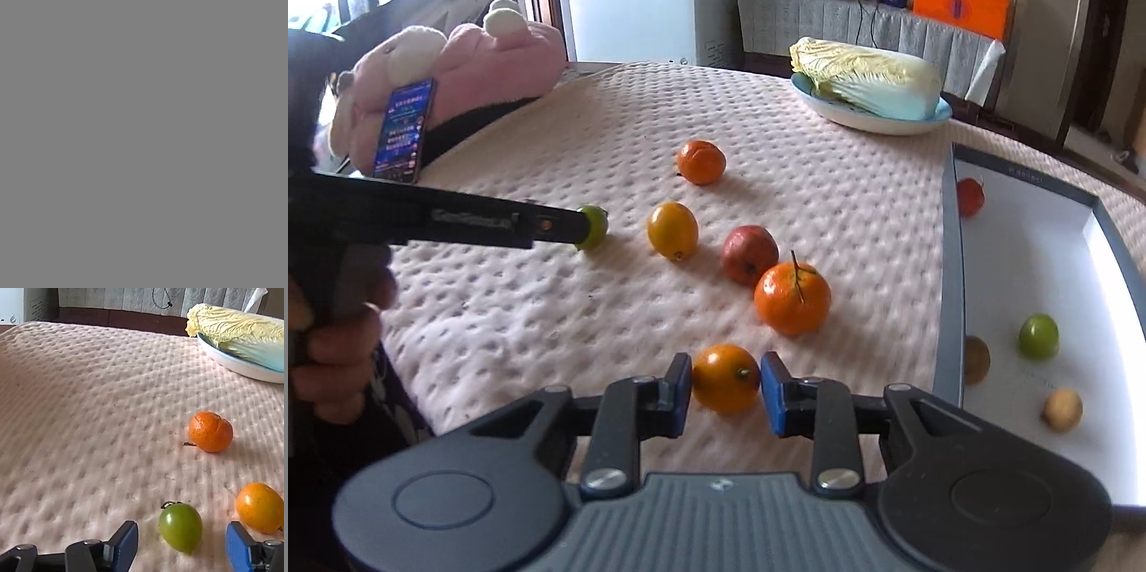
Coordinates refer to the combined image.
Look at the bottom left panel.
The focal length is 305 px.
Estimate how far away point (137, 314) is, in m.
1.642
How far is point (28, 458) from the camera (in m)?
0.229
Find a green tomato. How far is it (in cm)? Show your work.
Pixel: (180, 527)
Endpoints: (176, 550), (184, 502)
Span in the image = √((184 - 176)² + (550 - 502)²) = 49 px
Actual span ≈ 3.1 cm
Distance = focal length × actual span / span in the image = 305 × 3.1 / 49 = 19.3 cm
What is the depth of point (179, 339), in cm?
51.0
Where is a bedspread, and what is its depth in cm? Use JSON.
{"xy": [61, 430], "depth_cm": 26.4}
